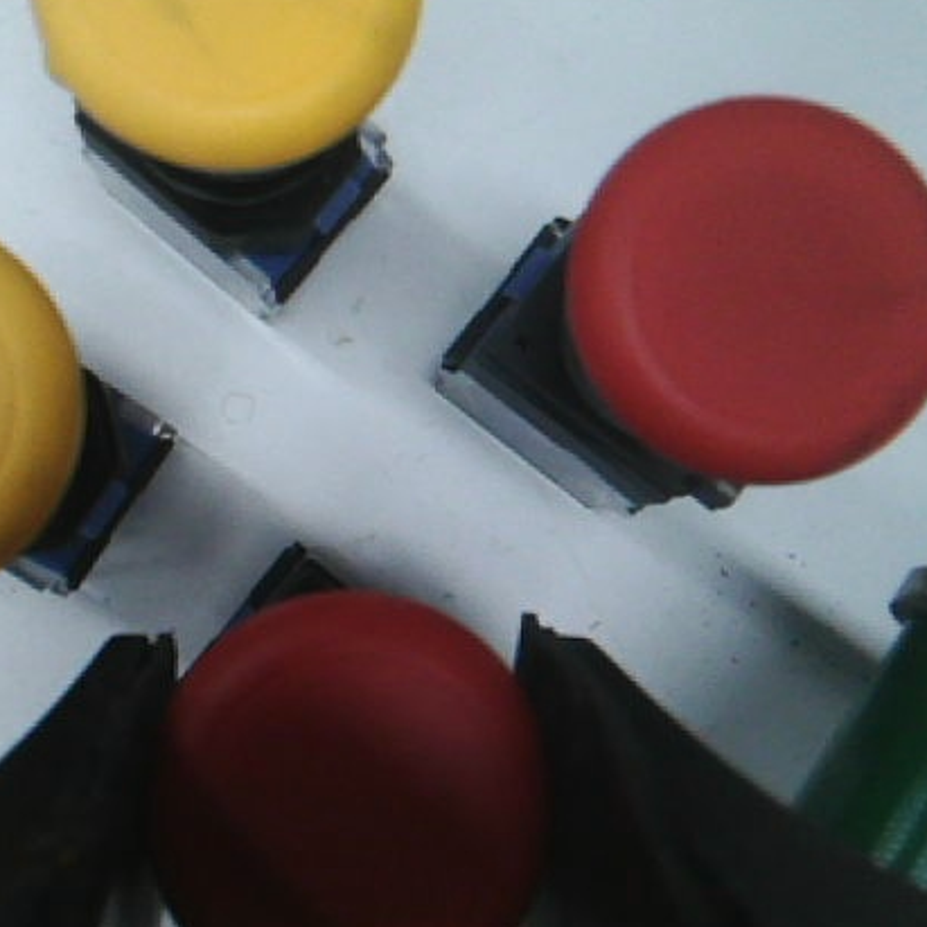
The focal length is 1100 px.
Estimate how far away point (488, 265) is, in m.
0.183
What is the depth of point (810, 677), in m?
0.181
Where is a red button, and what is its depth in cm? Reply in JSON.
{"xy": [767, 280], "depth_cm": 10.8}
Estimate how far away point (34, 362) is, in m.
0.102
